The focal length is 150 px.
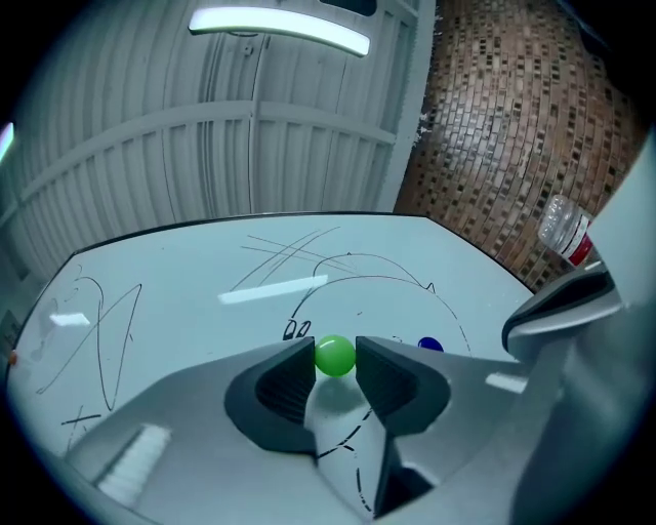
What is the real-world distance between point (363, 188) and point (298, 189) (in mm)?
765

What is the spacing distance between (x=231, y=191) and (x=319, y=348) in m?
1.54

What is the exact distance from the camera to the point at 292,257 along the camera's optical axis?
219 mm

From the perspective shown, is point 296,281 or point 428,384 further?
point 296,281

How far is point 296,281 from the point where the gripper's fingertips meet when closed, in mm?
92

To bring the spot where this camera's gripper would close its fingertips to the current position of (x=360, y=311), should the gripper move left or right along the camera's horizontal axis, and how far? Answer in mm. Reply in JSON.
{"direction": "right", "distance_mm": 24}

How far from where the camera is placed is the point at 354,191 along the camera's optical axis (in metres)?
1.69

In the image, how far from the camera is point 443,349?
0.13m

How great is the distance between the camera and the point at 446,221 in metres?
1.03

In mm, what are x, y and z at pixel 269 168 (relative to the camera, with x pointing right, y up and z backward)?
(-551, 823, -1209)

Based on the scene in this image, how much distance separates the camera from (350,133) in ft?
4.10

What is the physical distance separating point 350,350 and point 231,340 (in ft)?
0.33

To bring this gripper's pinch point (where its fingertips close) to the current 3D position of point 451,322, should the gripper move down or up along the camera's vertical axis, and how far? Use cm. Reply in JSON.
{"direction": "down", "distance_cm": 2.4}

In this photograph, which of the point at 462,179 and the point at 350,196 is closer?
the point at 462,179

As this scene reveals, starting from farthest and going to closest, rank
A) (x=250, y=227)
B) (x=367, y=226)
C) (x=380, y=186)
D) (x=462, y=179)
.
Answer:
1. (x=380, y=186)
2. (x=462, y=179)
3. (x=367, y=226)
4. (x=250, y=227)

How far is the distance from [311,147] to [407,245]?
1.41 metres

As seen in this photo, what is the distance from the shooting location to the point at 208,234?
9.39 inches

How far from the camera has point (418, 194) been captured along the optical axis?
1.21m

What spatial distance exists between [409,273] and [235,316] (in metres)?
0.24

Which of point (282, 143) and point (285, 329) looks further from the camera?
point (282, 143)

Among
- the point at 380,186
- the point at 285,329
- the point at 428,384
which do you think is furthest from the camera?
the point at 380,186

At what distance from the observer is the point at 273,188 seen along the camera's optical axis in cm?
132.9

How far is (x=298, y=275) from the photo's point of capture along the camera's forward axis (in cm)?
19.2

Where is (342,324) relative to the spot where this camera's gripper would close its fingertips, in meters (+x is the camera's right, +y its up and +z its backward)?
(0.004, -0.009, -0.035)

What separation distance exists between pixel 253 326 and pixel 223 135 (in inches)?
59.56

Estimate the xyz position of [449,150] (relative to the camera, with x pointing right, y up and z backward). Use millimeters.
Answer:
(904, 844, -855)

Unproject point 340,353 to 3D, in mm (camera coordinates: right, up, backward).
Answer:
(8, -70, -106)
